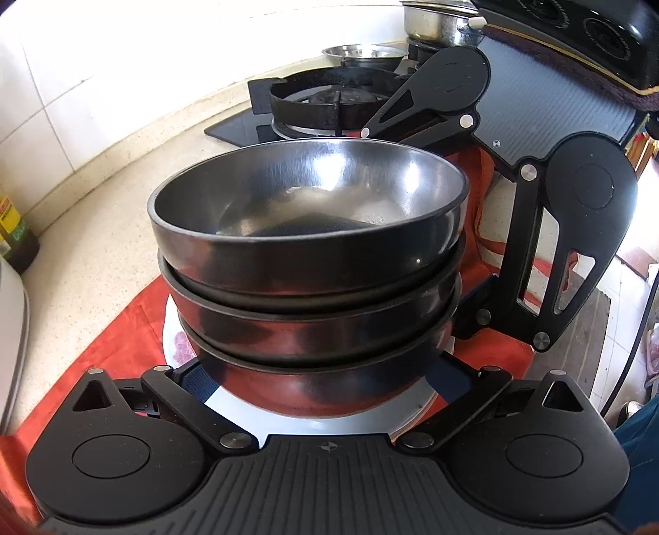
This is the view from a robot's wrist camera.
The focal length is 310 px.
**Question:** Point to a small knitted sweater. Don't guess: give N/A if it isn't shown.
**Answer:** N/A

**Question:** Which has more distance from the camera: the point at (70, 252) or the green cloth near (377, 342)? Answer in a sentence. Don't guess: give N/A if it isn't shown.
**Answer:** N/A

**Question:** Find a red cloth. Give the pixel, then the depth in cm. Don't guess: give N/A if it isn't shown.
**Answer:** (111, 341), 20.1cm

